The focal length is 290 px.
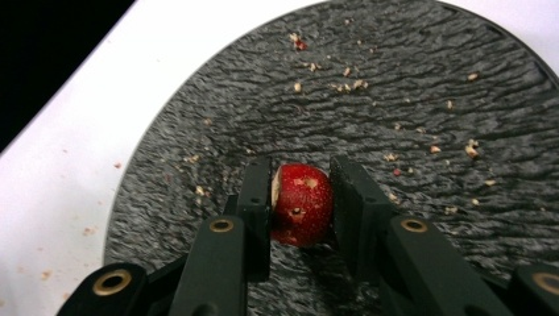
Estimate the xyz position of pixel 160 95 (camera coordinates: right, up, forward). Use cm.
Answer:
(-10.6, 5.6, 25.5)

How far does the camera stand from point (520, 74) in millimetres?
97

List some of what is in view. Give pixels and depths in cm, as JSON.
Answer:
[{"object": "plate", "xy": [342, 83], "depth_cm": 14.6}, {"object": "single red fruit", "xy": [302, 203], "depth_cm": 8.8}]

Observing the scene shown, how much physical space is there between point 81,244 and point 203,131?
12.9cm

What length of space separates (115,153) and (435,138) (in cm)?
24.2

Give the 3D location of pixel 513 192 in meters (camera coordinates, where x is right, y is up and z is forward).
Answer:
(0.070, -0.011, 0.085)

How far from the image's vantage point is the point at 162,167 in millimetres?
176

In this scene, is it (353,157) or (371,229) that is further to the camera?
(353,157)

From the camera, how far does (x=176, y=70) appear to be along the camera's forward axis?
0.263 meters

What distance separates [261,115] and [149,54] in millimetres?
213

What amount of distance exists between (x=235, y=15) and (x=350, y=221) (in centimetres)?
23.9

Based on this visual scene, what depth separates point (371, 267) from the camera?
73 millimetres

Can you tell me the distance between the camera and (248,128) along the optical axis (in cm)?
16.5

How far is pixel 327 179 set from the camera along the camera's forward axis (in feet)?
0.315

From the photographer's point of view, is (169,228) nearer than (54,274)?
Yes

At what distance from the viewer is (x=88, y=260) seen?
19.4 cm

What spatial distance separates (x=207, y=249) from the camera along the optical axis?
5.7cm

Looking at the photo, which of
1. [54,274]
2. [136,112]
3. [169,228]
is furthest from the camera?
[136,112]
